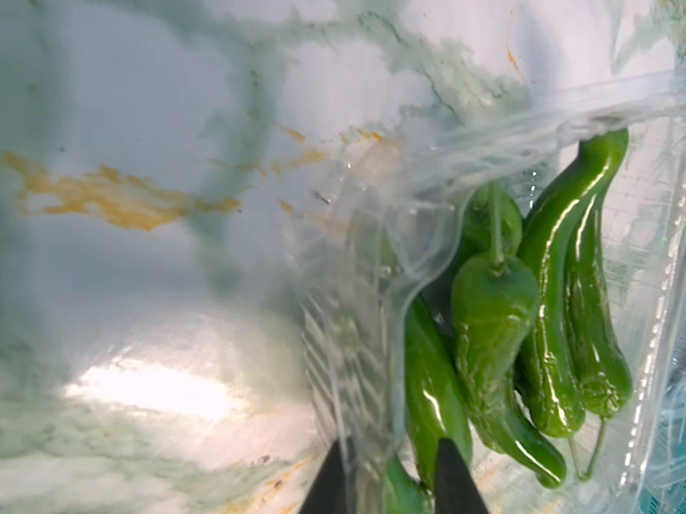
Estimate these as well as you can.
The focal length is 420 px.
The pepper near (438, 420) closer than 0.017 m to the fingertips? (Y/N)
N
